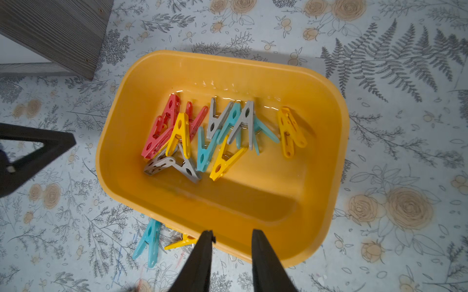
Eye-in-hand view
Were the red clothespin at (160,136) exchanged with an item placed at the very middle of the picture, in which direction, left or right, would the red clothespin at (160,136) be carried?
Right

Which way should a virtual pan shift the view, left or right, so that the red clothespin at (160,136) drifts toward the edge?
Right

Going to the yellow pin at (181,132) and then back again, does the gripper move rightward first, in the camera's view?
No

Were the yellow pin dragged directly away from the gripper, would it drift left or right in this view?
Left

